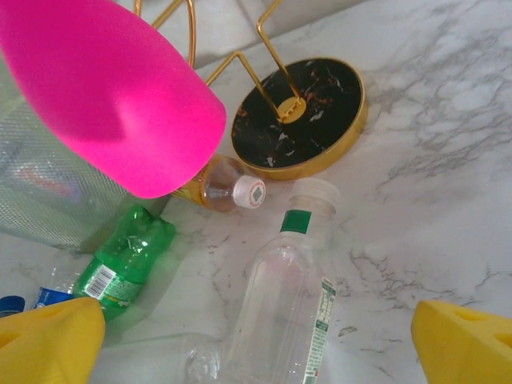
Compute the position of the green bottle relative to the camera in millimetres. Axis convention: x right, y down, z forward.

(-140, 83, 312)

